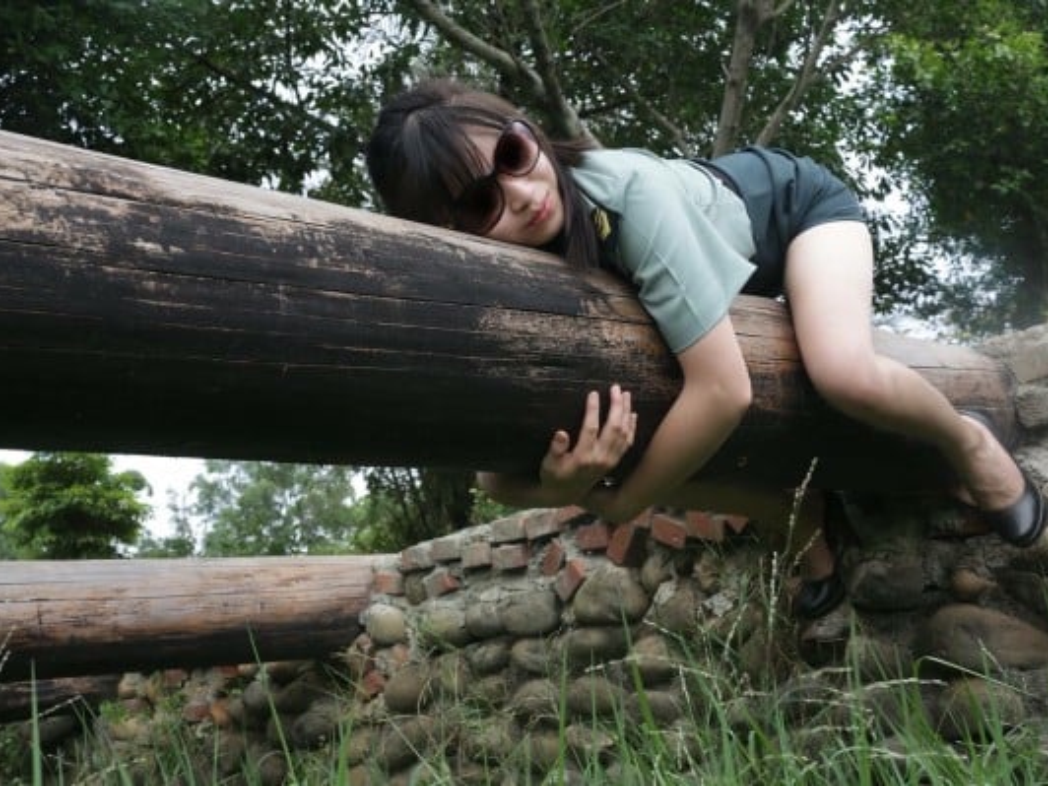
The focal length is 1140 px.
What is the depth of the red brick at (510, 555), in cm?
358.6
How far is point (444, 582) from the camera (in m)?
3.92
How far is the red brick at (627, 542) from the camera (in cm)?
310.7
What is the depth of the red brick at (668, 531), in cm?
298.8
